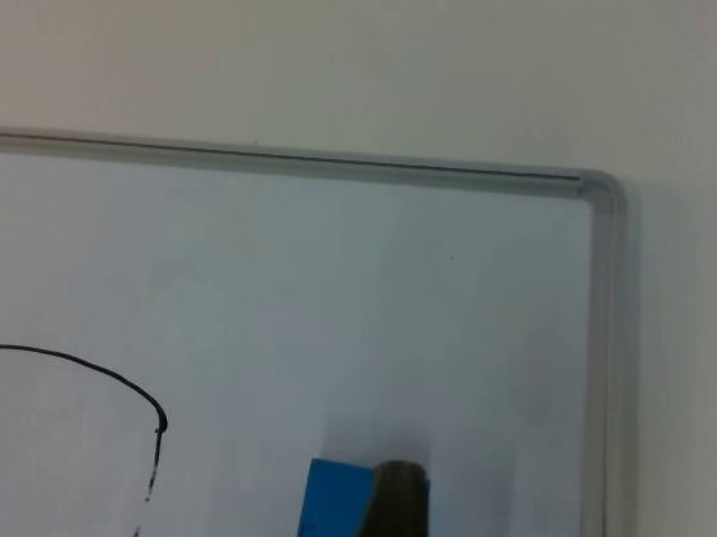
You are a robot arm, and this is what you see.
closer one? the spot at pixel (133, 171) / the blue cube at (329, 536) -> the blue cube at (329, 536)
